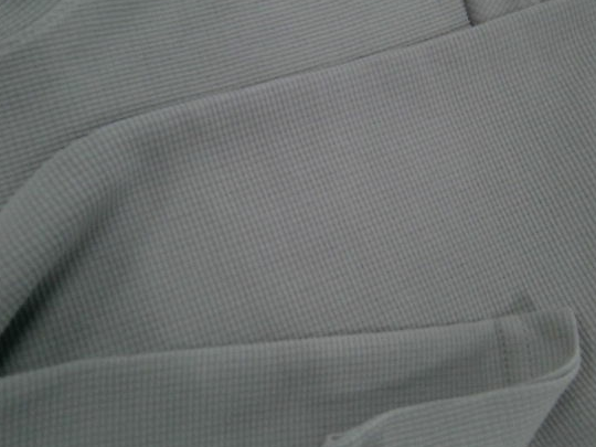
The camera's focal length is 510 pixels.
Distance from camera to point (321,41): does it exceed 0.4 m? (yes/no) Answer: No
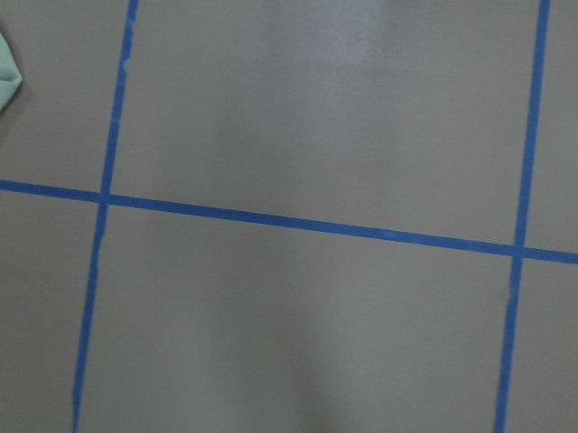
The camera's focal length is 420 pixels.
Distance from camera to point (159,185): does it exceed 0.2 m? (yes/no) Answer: Yes
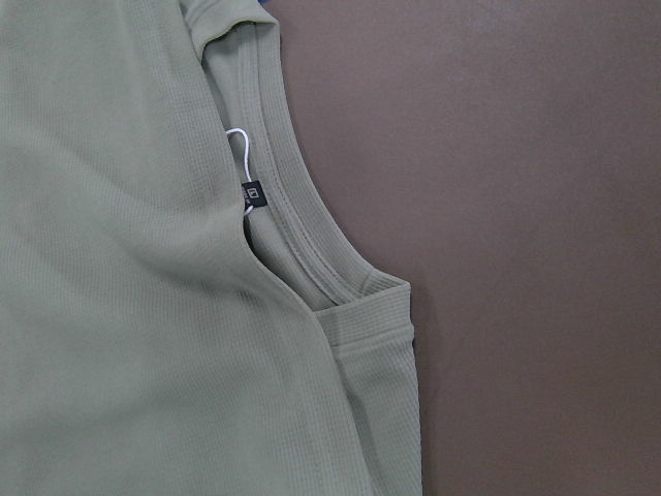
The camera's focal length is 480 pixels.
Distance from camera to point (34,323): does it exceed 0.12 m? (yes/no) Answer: Yes
